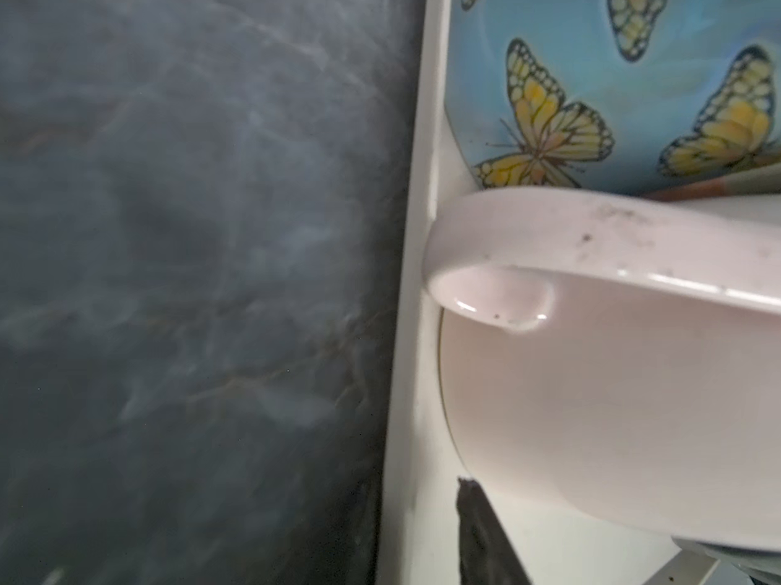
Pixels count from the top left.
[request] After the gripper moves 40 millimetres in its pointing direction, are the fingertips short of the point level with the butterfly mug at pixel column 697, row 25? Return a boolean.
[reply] False
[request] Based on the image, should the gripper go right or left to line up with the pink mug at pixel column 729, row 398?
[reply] right
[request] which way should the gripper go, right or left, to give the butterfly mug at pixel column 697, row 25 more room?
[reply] left
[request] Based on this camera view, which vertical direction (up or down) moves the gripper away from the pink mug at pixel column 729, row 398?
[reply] down
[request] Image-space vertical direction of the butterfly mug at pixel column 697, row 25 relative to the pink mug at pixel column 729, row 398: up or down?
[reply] up
